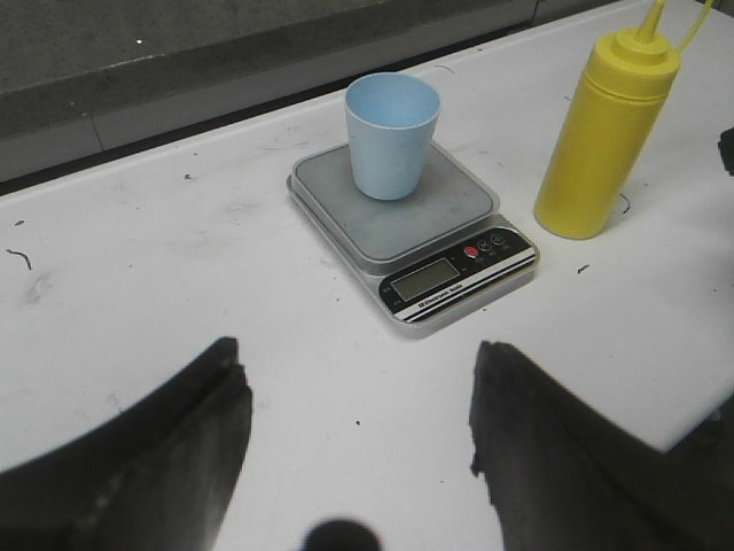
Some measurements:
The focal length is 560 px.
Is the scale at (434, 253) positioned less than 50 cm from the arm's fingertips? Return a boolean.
true

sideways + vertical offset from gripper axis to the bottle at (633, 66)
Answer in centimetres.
19.1 right, then 5.4 up

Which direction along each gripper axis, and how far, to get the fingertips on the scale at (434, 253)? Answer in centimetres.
5.9 right, then 8.9 down, then 33.1 forward

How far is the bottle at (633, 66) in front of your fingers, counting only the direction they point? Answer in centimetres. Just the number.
31.9

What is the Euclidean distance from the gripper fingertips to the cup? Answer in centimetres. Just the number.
38.0

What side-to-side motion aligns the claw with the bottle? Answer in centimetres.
19.1 right

